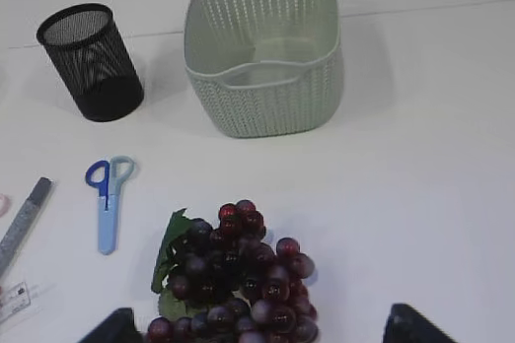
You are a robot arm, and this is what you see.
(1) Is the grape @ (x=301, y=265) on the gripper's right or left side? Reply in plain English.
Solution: Looks like right.
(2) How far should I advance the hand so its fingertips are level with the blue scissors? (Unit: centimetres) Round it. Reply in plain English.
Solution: That'd be 37 cm.
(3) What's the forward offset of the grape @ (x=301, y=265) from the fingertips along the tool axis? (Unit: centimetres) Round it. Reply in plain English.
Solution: 21 cm more.
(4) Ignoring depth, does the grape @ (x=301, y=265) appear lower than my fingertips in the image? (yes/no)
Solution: No.
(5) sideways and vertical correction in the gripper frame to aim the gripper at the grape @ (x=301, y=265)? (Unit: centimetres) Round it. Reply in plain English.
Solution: It's 4 cm to the right and 10 cm down.
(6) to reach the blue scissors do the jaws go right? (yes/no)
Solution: No
